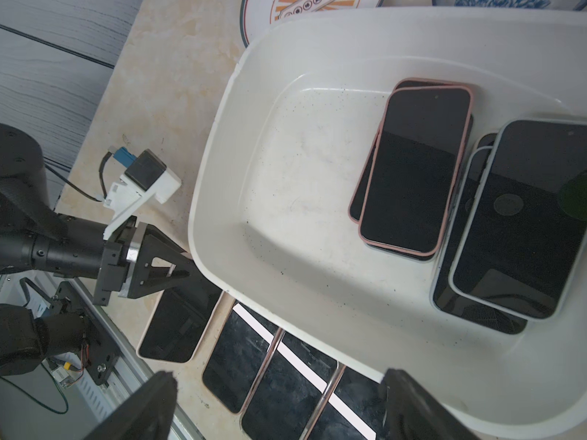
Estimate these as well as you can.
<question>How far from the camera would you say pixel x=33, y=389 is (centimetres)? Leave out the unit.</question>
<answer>44.7</answer>
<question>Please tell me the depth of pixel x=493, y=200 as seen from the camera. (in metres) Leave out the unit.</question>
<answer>0.219</answer>
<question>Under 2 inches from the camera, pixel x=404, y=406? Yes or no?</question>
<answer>No</answer>
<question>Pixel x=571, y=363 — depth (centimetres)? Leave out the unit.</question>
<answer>17.8</answer>
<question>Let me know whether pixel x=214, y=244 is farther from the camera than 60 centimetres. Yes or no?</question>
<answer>No</answer>
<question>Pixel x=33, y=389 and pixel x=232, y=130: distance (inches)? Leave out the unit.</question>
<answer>24.7</answer>
